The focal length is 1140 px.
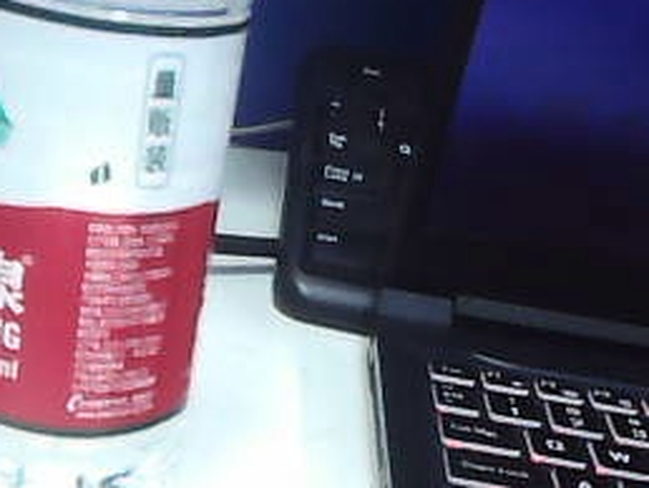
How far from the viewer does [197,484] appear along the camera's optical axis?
0.291 m

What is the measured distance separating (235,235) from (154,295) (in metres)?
0.219

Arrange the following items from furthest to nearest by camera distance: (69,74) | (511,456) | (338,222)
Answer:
(338,222) > (511,456) > (69,74)

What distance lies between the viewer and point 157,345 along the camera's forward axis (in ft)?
0.817

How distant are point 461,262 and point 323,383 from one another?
0.206ft

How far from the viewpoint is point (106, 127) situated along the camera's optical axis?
0.733 ft

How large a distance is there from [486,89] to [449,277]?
0.063m

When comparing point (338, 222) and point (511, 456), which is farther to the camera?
point (338, 222)

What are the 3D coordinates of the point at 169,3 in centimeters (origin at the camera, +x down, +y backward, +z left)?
(-4.5, -21.9, 2.9)

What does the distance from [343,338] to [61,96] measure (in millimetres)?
187

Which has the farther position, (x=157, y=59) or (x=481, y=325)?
(x=481, y=325)

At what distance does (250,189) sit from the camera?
0.516m

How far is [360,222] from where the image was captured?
431 mm

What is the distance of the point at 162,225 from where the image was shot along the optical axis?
0.237 metres

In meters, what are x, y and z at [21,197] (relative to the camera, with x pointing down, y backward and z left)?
(-0.010, -0.228, 0.061)

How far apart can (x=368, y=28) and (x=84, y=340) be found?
37.3 centimetres

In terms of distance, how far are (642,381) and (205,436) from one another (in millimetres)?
147

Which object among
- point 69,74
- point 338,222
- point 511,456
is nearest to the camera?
point 69,74

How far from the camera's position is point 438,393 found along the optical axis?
0.338 meters

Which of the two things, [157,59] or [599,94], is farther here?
[599,94]

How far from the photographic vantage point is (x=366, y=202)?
44.2 centimetres

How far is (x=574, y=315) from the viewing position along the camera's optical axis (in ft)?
1.278

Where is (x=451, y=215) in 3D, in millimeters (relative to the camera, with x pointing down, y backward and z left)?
(-9, -373, -40)
